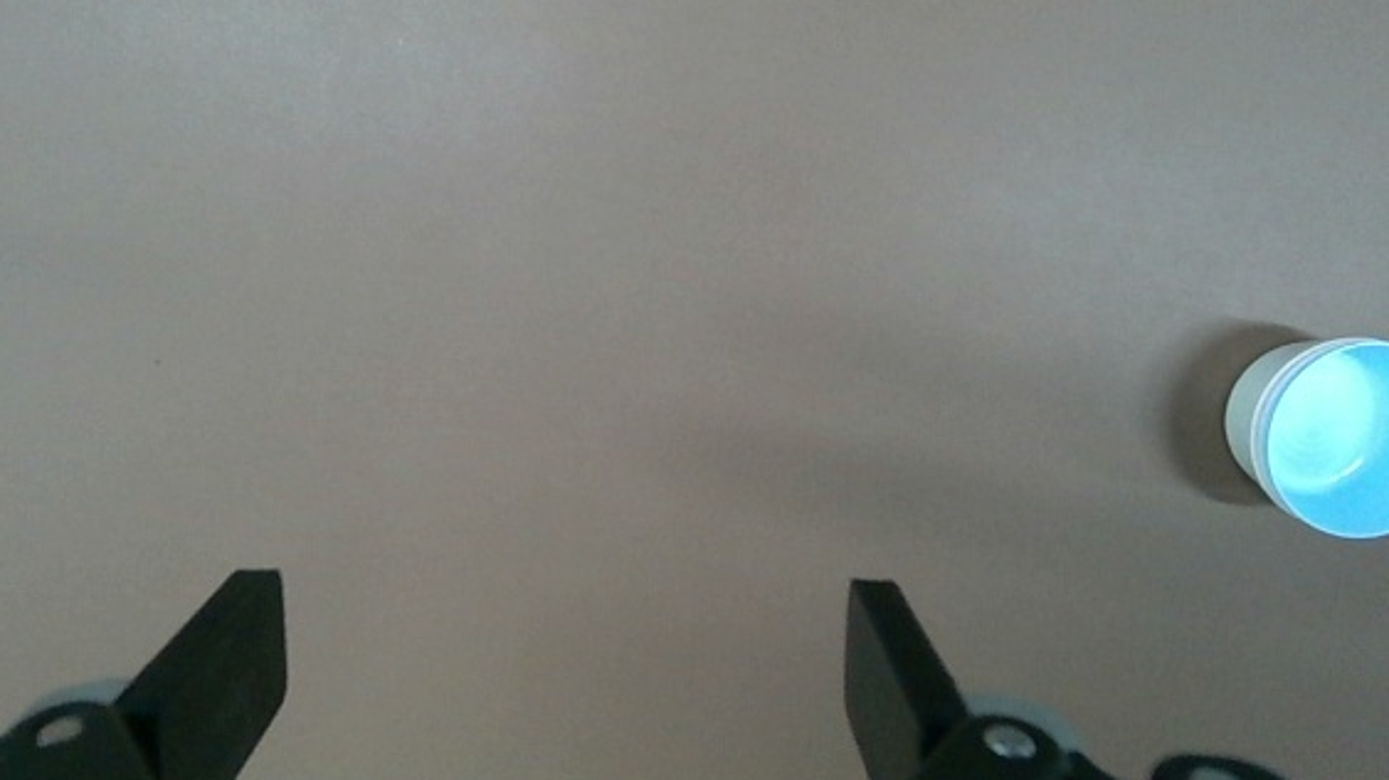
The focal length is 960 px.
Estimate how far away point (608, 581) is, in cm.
61.7
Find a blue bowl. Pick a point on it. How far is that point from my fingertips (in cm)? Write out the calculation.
Where the fingertips would meet: at (566, 634), depth ≈ 16.4 cm
Blue bowl: at (1340, 445), depth ≈ 59.0 cm
Ahead = object depth − fingertip depth = 59.0 − 16.4 = 42.6 cm
Right of the fingertips ≈ 45.5 cm
Down from the fingertips ≈ 4.6 cm
Total distance = √(ahead² + right² + down²) = √(42.6² + 45.5² + 4.6²) = 62.5 cm
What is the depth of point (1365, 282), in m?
0.60
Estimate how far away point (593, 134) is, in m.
0.59
